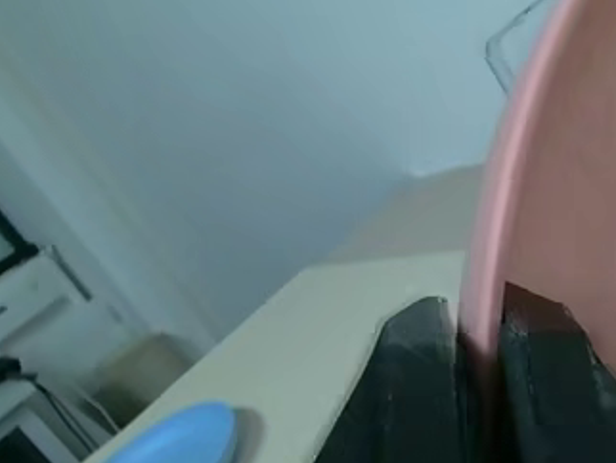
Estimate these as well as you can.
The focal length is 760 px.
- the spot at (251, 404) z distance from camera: 27.1 inches
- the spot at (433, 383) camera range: 2.8 inches
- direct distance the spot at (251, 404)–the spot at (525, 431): 25.3 inches
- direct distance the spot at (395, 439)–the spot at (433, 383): 0.3 inches
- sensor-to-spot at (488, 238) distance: 3.1 inches
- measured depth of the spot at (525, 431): 2.6 inches
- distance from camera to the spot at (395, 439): 2.5 inches
